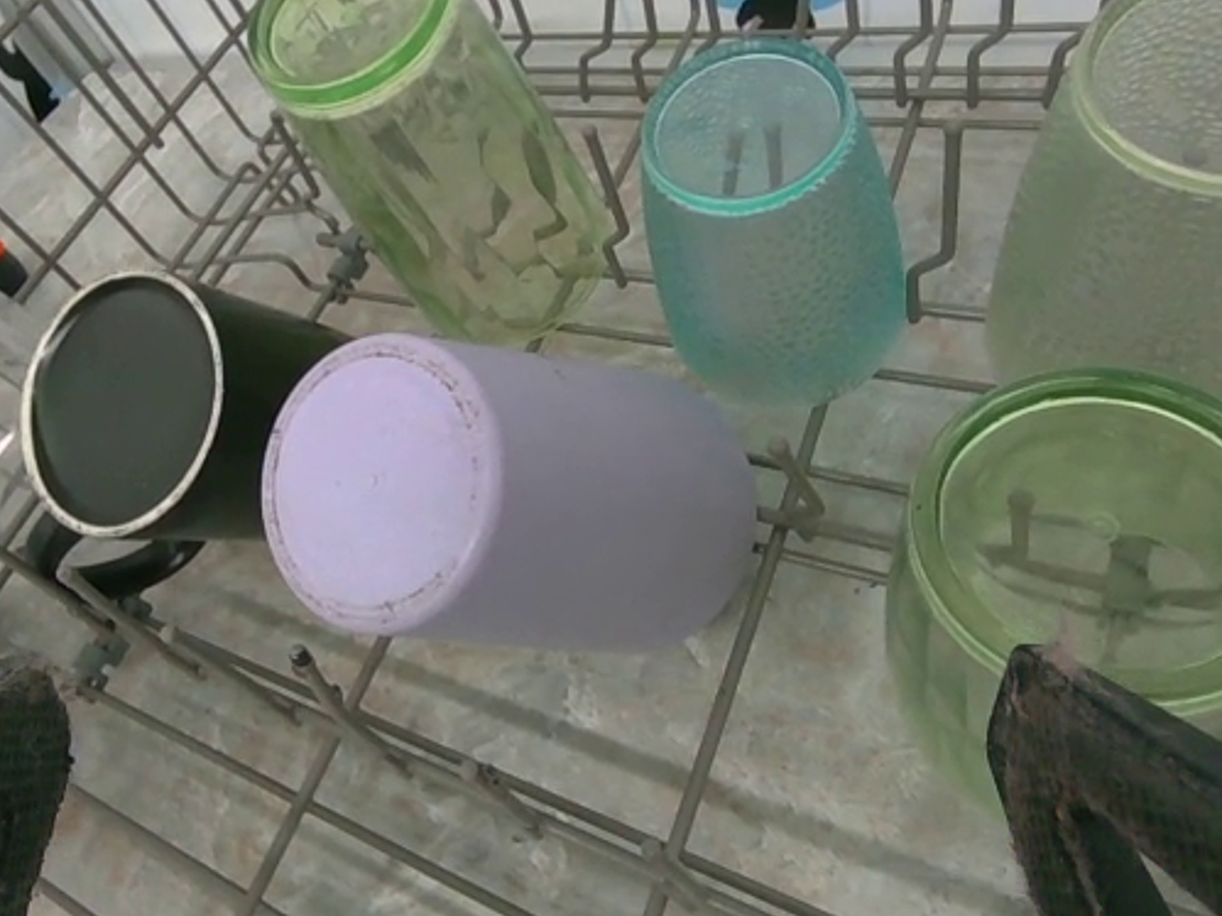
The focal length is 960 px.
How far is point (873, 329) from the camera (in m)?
0.28
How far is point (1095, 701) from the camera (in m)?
0.08
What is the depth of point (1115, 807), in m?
0.07
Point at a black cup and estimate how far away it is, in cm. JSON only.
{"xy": [162, 378], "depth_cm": 27.6}
